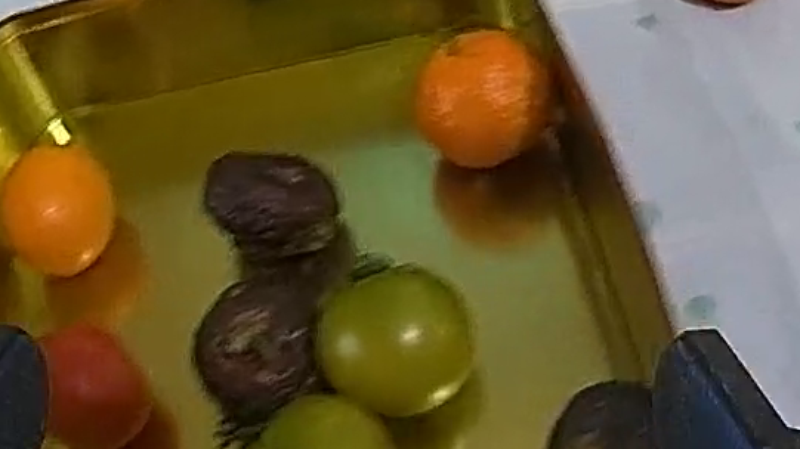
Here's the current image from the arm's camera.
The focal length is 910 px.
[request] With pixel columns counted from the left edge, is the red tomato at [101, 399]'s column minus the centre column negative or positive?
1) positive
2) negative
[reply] 2
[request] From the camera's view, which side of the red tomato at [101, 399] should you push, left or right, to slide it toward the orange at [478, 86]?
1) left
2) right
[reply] 1
